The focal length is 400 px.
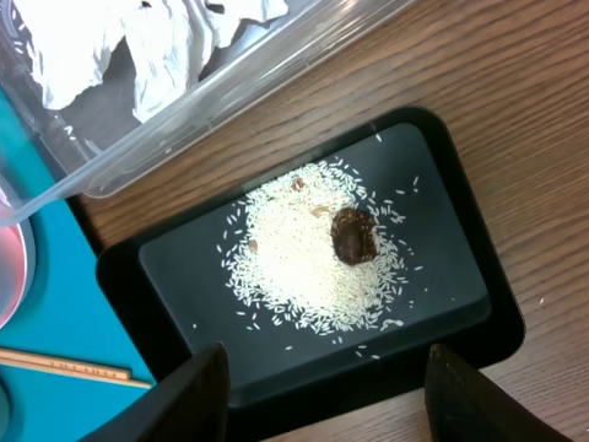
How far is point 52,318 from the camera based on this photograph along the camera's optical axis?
0.372m

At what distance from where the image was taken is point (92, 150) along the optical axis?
1.056ft

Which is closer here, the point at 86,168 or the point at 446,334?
the point at 86,168

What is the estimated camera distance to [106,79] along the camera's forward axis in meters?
0.305

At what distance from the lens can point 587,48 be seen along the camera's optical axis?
0.812 ft

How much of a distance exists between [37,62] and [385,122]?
0.837 ft

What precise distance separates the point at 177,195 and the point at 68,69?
4.53 inches

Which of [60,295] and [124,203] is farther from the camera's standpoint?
[60,295]

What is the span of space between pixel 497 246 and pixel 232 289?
0.693 ft

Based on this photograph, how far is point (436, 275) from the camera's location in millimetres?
299

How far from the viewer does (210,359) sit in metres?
0.085

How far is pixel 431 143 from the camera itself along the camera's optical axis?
277 mm

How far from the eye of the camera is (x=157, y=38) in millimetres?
252

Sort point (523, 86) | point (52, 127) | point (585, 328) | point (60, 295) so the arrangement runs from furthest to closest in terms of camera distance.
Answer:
point (60, 295)
point (52, 127)
point (585, 328)
point (523, 86)

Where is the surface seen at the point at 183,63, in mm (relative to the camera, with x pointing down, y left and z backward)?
(-101, 70, -259)

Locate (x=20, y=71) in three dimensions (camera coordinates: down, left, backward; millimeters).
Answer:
(-113, 206, -315)

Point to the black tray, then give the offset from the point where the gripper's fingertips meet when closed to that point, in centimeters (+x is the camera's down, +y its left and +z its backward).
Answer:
(182, 265), offset (0.3, 9.9, -24.2)

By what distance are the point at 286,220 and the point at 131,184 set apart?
129 mm
